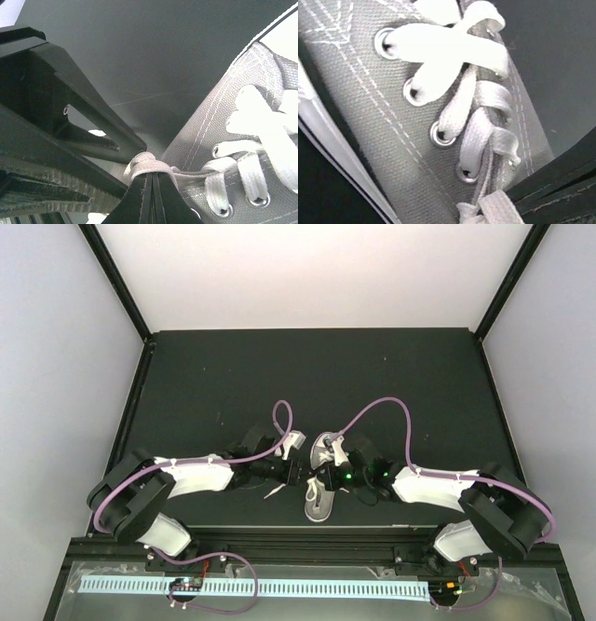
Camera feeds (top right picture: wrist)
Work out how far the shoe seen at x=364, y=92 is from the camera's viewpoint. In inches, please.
4.1 in

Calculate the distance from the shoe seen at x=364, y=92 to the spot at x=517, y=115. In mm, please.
50 mm

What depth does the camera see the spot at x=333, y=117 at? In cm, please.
11.1 cm

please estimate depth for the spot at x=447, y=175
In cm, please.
10.9 cm

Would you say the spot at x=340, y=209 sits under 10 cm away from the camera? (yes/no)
no

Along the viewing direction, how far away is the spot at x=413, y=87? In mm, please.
107 mm

